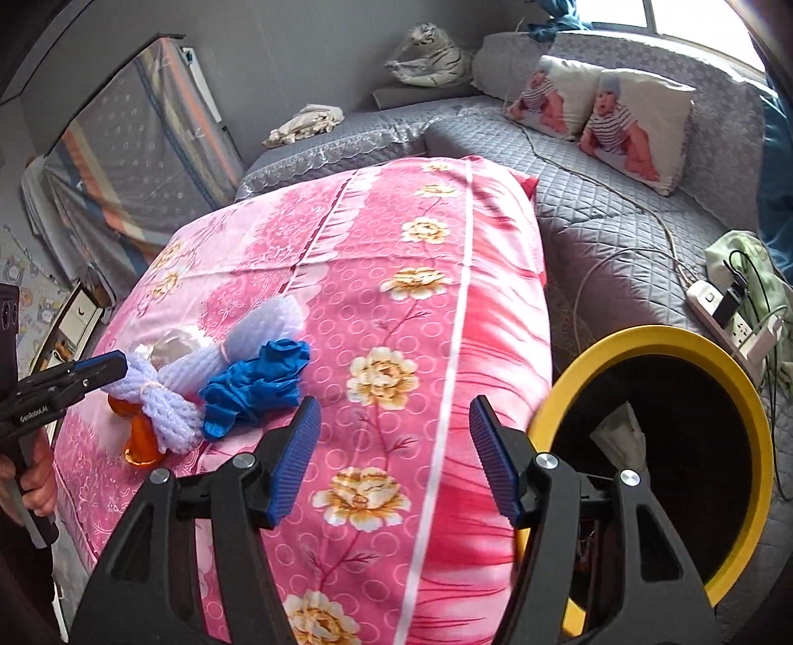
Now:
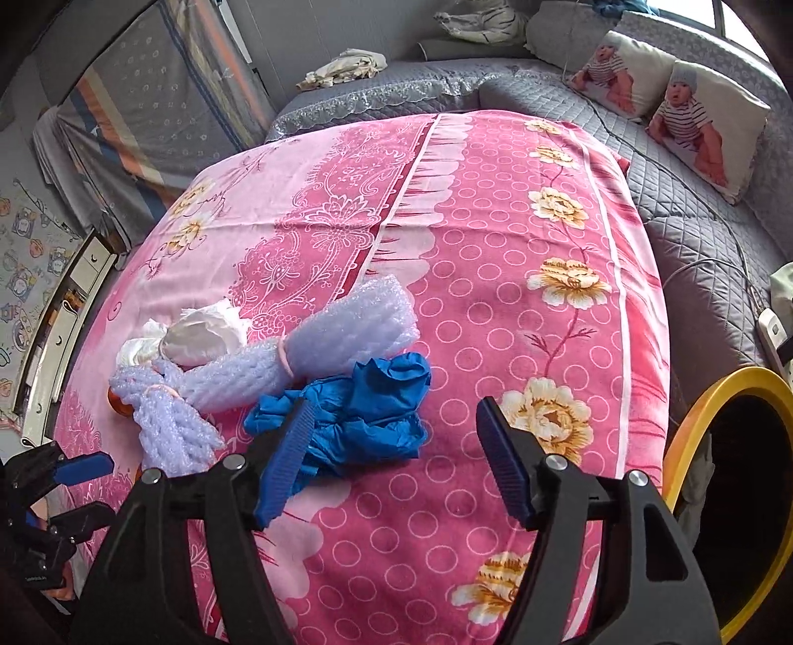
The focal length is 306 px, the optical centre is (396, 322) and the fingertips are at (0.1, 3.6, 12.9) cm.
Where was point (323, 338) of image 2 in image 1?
[243, 333]
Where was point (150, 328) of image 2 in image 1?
[141, 350]
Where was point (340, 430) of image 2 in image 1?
[251, 387]
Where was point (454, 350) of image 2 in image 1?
[327, 337]
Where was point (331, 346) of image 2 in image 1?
[248, 338]
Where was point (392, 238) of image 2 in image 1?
[303, 273]
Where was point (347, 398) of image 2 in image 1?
[255, 367]
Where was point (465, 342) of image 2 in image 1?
[335, 331]
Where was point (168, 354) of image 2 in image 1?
[154, 364]
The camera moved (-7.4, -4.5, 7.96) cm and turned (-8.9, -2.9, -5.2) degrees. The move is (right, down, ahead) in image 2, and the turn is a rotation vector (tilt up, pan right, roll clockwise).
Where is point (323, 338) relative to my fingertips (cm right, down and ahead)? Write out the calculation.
In image 1: (243, 333)
Lens distortion: small
Corrected for the turn = (243, 333) rotated by (8.9, 2.9, 5.2) degrees = (262, 273)
Disparity in y = 273 − 338 = -65 px
Pixels from centre = 273 − 322 = -49 px
Depth = (focal length × move down − pixels from centre × move ahead) ÷ disparity = (306 × (-4.5) − (-49) × 7.96) ÷ (-65) = (-1377 − (-390.04)) ÷ (-65) = -986.96 ÷ (-65) = 15.2 cm
Right of the camera = (x − centre x) × depth ÷ focal length = (323 − 396) × 15.2 ÷ 306 = -3.6 cm
Down from the camera = (y − centre y) × depth ÷ focal length = (338 − 322) × 15.2 ÷ 306 = 0.8 cm
From the fingertips = (right, down, depth) − fingertips = (-3.6, 0.8, 15.2) − (0.1, 3.6, 12.9) = (-3.7, -2.8, 2.3) cm
If I closed now, would that point be between the fingertips? no
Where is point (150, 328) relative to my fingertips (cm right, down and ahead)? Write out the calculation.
In image 1: (141, 350)
Lens distortion: significant, but it mostly cancels in the depth
Corrected for the turn = (141, 350) rotated by (8.9, 2.9, 5.2) degrees = (166, 281)
Disparity in y = 281 − 328 = -47 px
Pixels from centre = 281 − 322 = -41 px
Depth = (focal length × move down − pixels from centre × move ahead) ÷ disparity = (306 × (-4.5) − (-41) × 7.96) ÷ (-47) = (-1377 − (-326.36)) ÷ (-47) = -1050.64 ÷ (-47) = 22.4 cm
Right of the camera ≈ -23.7 cm
Down from the camera ≈ 0.6 cm
From the fingertips = (right, down, depth) − fingertips = (-23.7, 0.6, 22.4) − (0.1, 3.6, 12.9) = (-23.8, -3.0, 9.5) cm
If I closed now, would that point be between the fingertips? no
